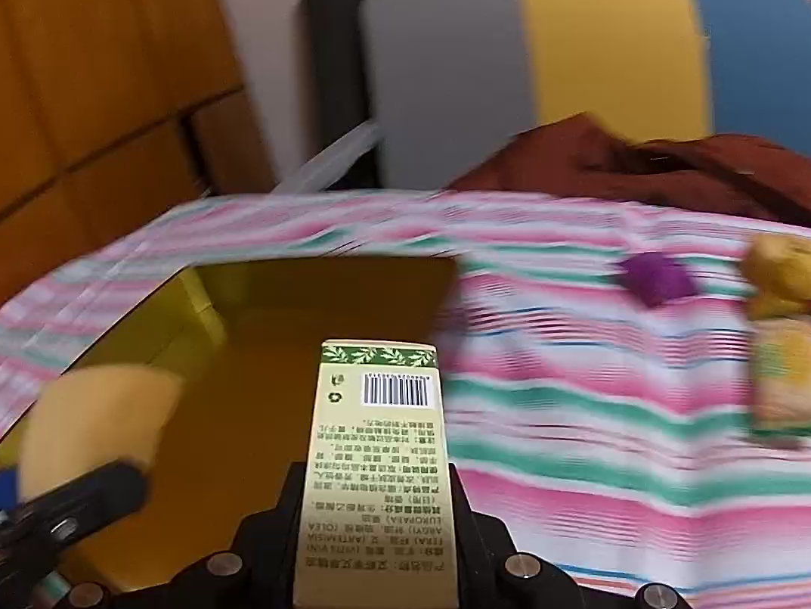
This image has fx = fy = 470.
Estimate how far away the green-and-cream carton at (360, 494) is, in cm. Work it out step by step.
Physical span ≈ 3.0 cm
Opposite edges: (303, 492), (451, 498)
Span in pixels = √((451 - 303)² + (498 - 492)²) = 148 px
Distance = focal length × physical span / span in pixels = 470 × 3.0 / 148 = 9.5 cm
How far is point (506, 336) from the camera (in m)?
0.292
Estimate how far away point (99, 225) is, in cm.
87.4
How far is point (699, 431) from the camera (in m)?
0.205
